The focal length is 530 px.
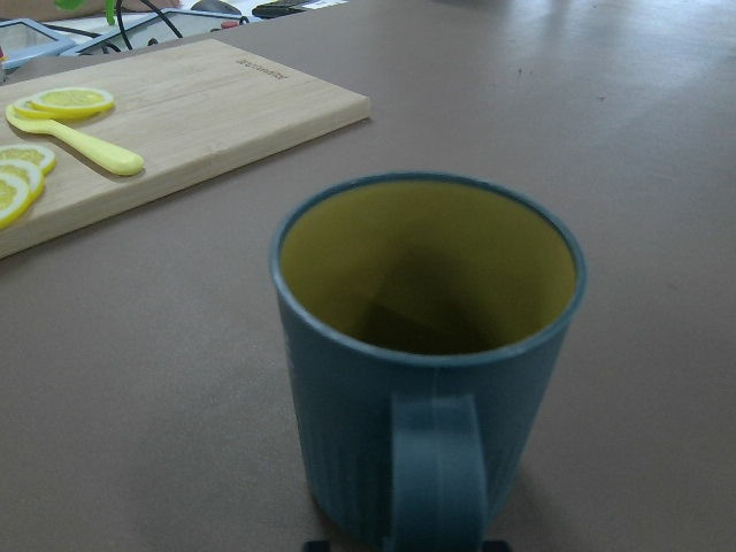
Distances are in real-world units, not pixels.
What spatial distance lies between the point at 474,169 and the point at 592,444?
0.227 meters

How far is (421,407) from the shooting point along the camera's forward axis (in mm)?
112

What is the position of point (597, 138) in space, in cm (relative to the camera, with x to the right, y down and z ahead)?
(18.2, -11.2, 42.5)

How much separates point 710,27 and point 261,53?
0.590m

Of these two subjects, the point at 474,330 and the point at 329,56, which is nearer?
the point at 474,330

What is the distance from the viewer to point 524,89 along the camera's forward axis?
512 millimetres

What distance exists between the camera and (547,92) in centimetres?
50.4

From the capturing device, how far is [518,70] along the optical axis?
55.4cm

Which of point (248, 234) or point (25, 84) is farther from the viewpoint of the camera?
point (25, 84)

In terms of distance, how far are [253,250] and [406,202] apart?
0.493ft

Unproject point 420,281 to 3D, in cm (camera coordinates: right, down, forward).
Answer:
(1.9, 0.1, 19.3)

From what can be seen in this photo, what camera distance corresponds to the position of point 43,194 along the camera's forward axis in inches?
12.27

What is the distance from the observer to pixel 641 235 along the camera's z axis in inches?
12.57

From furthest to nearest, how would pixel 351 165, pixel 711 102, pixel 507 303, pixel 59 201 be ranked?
pixel 711 102 → pixel 351 165 → pixel 59 201 → pixel 507 303

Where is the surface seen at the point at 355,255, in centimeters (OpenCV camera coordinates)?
(-0.4, -0.8, 18.1)

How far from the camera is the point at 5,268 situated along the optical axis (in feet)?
0.939

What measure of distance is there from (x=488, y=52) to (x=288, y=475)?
548 mm

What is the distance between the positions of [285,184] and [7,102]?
252 mm

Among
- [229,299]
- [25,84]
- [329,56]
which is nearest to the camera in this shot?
[229,299]

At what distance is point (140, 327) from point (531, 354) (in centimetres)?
19.8

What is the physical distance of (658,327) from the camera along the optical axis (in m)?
0.257

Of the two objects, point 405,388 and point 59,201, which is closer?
point 405,388

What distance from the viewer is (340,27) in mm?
675
